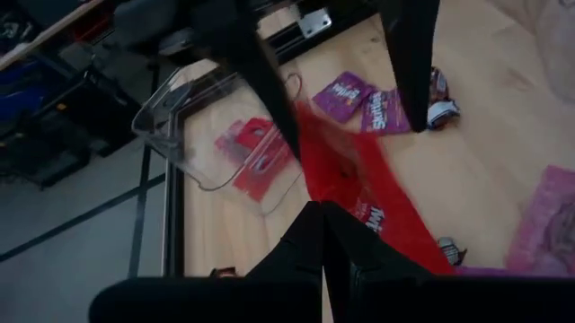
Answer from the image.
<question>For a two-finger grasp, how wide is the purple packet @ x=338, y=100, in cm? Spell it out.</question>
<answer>Seven centimetres.</answer>
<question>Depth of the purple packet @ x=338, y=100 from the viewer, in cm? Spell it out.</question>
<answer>Forty-two centimetres.</answer>
